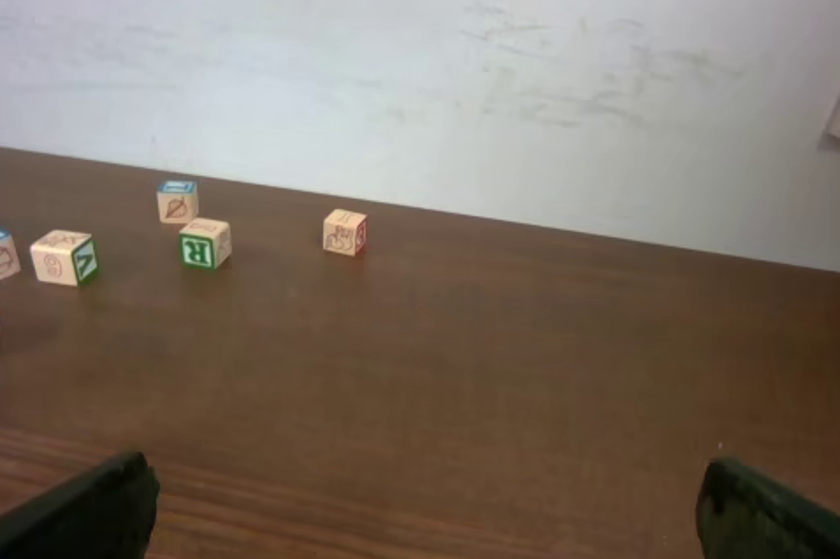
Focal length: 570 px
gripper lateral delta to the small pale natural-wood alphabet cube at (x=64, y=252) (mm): 263 to the left
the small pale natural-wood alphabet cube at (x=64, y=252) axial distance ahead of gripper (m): 0.306
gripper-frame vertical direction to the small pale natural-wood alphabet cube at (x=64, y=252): down
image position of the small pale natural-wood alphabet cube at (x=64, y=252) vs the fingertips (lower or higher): higher
